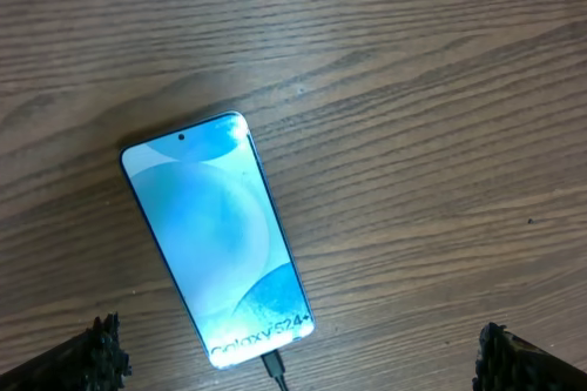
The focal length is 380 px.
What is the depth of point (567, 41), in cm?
26.6
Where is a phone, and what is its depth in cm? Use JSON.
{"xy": [193, 169], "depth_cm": 22.4}
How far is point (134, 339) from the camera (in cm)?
25.0
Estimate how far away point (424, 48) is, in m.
0.245
